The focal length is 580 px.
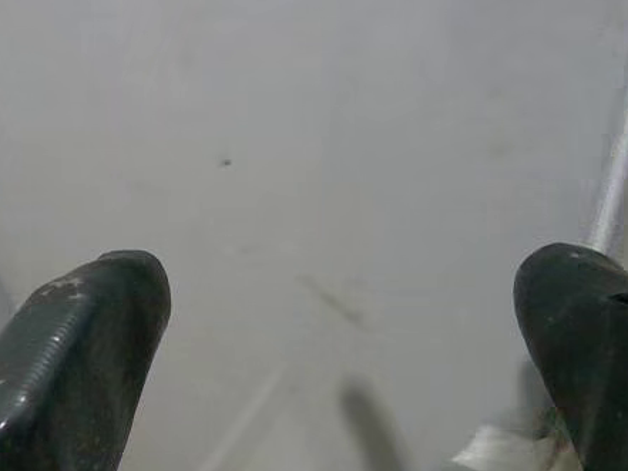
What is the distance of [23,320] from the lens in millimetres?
71

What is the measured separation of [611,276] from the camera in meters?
0.082

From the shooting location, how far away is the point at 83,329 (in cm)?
6.8

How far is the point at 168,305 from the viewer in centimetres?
10.3

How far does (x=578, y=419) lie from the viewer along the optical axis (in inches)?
3.31

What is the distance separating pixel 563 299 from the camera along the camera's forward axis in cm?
8.6

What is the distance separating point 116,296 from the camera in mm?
78

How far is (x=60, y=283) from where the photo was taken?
0.276 ft
